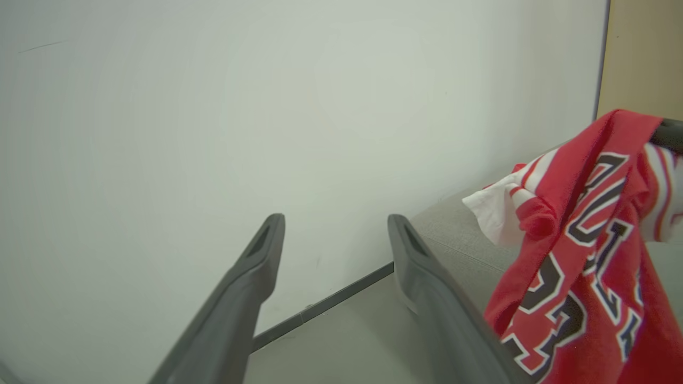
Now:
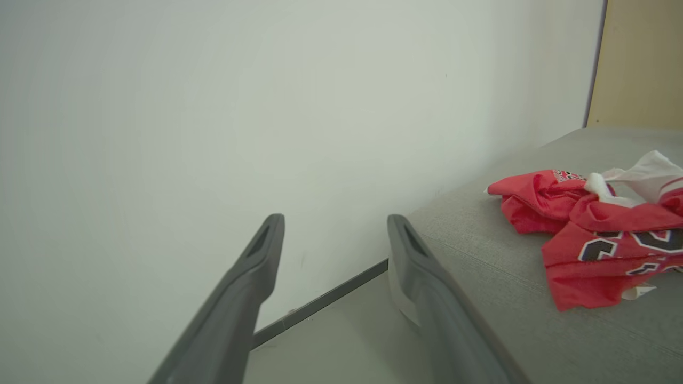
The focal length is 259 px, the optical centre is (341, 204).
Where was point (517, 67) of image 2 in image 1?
[516, 79]
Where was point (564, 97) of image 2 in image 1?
[567, 104]
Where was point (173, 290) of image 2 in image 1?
[209, 285]
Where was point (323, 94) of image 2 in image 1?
[334, 115]
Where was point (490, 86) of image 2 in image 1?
[489, 98]
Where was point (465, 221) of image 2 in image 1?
[457, 222]
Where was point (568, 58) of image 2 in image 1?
[569, 67]
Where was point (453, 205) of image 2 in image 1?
[449, 209]
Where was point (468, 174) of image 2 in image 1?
[471, 180]
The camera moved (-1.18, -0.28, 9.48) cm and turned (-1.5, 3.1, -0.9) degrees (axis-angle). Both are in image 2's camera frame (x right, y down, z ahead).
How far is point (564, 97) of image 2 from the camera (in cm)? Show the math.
Match in image 1: (567, 104)
Lens distortion: too large to triangulate
Depth by eye ≈ 131.0 cm
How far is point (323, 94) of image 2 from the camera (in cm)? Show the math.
Match in image 1: (334, 115)
Lens distortion: small
Corrected for the turn = (334, 115) rotated by (1.5, -3.1, 0.9) degrees = (321, 107)
Shift in y = 107 − 94 = 13 px
Pixels from centre = 107 − 204 = -97 px
Depth = (focal length × move down − pixels from centre × move ahead) / shift = (259 × (-0.28) − (-97) × 9.48) / 13 = (-72.52 − (-919.56)) / 13 = 847.04 / 13 = 65.2 cm
